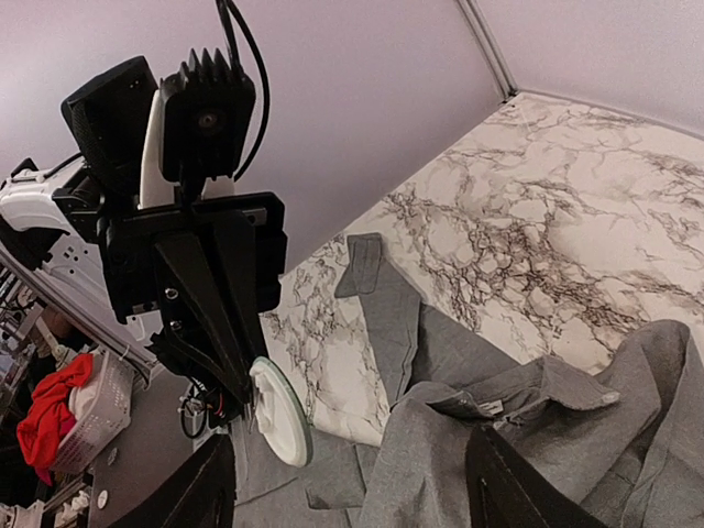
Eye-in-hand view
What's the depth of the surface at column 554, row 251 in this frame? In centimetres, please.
38.3

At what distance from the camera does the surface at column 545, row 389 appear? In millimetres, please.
223

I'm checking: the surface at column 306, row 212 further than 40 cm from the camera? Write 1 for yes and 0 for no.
1

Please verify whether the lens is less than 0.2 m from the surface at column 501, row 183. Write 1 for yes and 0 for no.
0

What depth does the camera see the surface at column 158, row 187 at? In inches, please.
6.7

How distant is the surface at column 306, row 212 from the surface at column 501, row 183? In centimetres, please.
37.3

